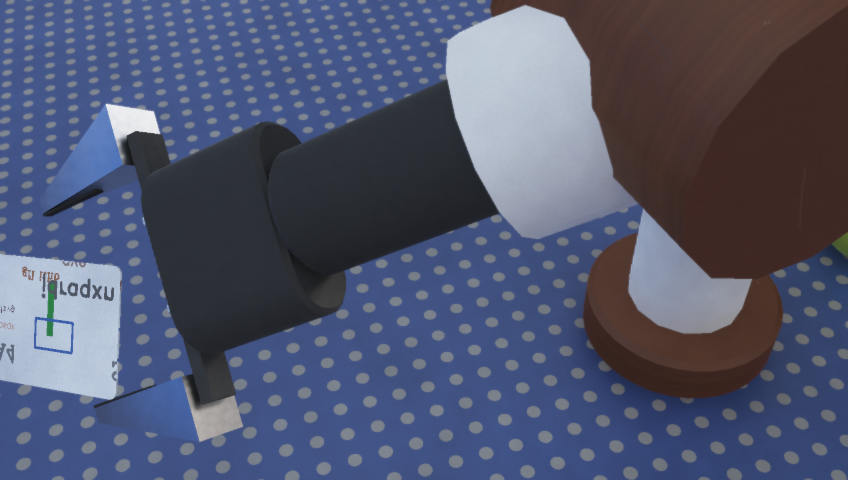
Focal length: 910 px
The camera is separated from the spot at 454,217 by 0.294 m.
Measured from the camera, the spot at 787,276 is 0.638 m away.
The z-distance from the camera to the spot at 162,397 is 0.343 m.
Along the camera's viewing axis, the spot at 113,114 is 0.350 m out.
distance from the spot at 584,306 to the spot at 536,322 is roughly 0.034 m
